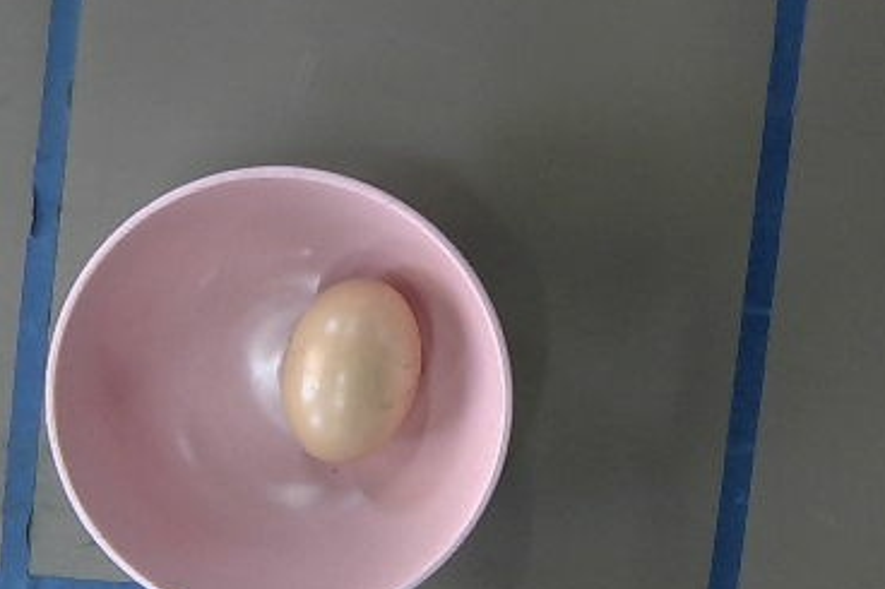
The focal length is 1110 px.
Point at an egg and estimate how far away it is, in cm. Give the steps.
Position in the image: (354, 349)
Opposite edges: (321, 460), (380, 282)
Size in the image = √((380 - 321)² + (460 - 282)²) = 188 px
Real size ≈ 5.8 cm
Distance from the camera = focal length · real size / size in the image = 1110 · 5.8 / 188 = 34.2 cm
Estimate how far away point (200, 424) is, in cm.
36.5
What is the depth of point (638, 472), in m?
0.374
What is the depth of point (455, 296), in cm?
33.2
